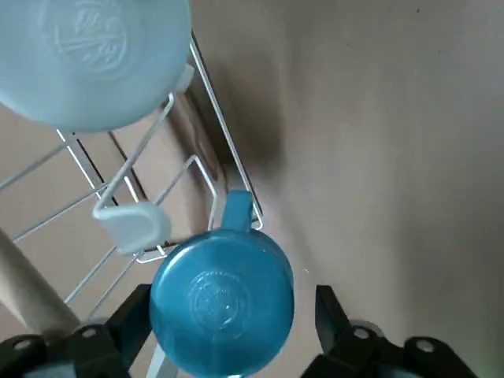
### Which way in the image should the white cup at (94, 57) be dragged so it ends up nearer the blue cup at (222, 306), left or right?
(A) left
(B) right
(B)

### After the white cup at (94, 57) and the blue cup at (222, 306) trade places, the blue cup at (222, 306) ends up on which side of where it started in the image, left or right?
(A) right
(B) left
(B)

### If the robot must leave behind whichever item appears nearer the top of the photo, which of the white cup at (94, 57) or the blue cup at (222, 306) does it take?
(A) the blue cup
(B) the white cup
(A)

